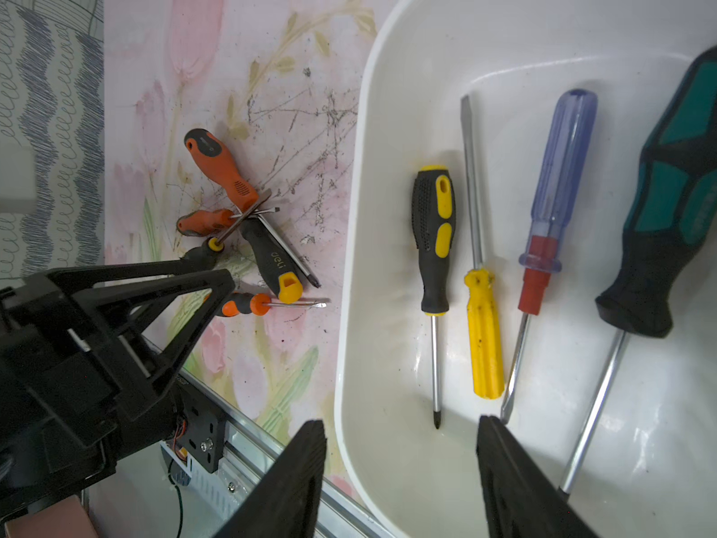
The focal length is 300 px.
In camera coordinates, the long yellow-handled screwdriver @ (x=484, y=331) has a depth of 6.7 inches.
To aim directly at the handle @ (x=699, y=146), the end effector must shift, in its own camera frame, up.
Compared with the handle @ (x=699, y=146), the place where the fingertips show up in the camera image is lower.
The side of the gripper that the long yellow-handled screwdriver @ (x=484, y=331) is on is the right.
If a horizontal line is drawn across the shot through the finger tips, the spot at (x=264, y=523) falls below it.
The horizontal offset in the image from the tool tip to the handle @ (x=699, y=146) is 4.4 inches right.
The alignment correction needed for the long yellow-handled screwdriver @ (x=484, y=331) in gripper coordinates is 1.9 inches right and 0.8 inches down.
